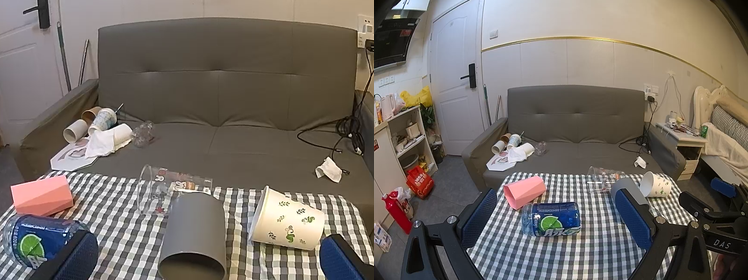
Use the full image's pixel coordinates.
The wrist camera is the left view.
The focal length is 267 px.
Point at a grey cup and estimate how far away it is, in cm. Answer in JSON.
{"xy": [195, 242], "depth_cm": 25.2}
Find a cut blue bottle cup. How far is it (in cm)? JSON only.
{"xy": [41, 240], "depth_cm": 24.9}
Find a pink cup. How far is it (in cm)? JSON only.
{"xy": [41, 197], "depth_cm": 33.8}
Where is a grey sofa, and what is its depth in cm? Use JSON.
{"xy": [232, 107], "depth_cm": 108.5}
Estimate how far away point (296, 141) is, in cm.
98.4
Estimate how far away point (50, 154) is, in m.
0.910
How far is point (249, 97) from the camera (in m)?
1.060
